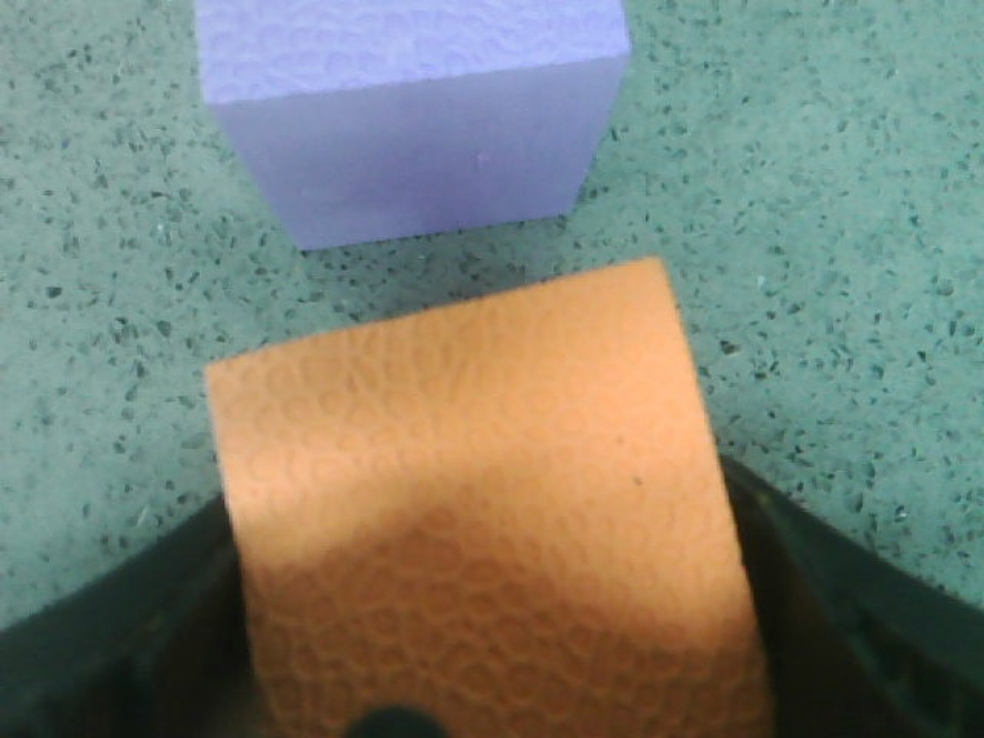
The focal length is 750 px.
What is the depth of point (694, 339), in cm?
15.9
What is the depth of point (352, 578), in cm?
8.5
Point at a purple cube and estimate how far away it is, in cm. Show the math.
Location: (385, 119)
Edge pixels: (220, 124), (605, 124)
Span in pixels = 605 - 220 = 385 px
Real span: about 6.0 cm
Distance = focal length * real span / span in pixels = 750 * 6.0 / 385 = 11.7 cm
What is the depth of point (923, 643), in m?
0.067
